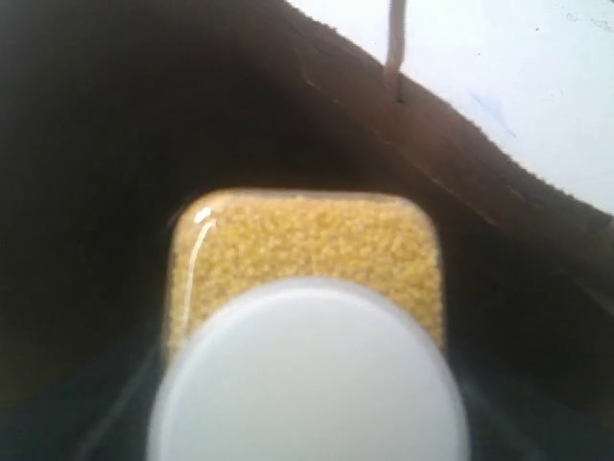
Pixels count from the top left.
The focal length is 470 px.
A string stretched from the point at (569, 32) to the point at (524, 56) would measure 48 millimeters.
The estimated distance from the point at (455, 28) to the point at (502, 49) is 46 millimeters.
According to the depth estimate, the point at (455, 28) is 435 millimeters from the camera.
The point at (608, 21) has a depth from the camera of 423 millimeters.
